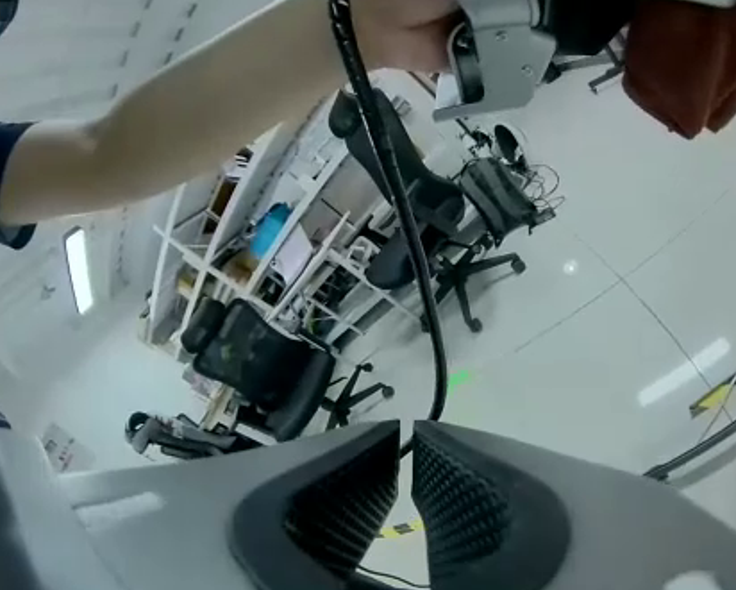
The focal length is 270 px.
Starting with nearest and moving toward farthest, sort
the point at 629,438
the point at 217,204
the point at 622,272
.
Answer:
the point at 629,438 → the point at 622,272 → the point at 217,204

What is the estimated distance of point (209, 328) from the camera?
154.7 cm

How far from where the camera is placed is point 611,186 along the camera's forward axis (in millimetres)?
865

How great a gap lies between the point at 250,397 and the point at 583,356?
170.7cm

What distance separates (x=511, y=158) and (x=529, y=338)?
1.307 m

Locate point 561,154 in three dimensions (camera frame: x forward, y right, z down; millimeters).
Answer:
(1329, 1208, -908)

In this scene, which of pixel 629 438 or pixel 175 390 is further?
pixel 175 390

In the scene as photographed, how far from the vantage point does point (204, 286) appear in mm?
2368

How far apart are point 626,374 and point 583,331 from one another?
21.2cm

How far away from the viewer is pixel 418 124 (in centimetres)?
225.2

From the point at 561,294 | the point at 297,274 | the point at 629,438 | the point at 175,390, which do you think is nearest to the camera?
the point at 629,438

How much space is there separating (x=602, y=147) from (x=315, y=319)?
2.438 m

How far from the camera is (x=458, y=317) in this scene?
4.411ft

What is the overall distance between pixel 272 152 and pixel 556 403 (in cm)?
202.1

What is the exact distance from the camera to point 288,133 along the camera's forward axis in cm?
163.5

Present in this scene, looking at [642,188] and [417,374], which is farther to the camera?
[417,374]

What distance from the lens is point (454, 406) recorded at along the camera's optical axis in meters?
1.008

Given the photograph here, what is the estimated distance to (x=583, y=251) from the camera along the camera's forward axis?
0.862 m

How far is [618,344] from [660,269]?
0.285 meters

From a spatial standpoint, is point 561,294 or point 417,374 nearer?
point 561,294

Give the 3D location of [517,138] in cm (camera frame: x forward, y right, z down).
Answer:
(139.5, 91.6, -100.1)

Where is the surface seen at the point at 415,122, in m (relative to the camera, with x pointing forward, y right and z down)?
(2.257, 0.407, -1.631)

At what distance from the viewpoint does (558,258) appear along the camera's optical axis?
96.0 cm
